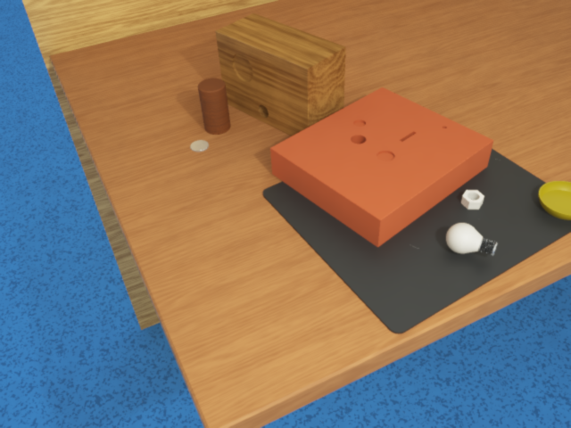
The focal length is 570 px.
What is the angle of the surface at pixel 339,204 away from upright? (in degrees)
Approximately 0 degrees

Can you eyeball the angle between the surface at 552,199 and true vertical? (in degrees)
Approximately 90 degrees

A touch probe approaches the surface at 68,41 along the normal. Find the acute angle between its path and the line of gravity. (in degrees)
Approximately 90 degrees

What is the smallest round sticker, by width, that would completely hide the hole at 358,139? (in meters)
Approximately 0.017 metres

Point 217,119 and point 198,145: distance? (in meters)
Approximately 0.041 metres

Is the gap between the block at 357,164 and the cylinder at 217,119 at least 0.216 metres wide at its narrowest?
Nope

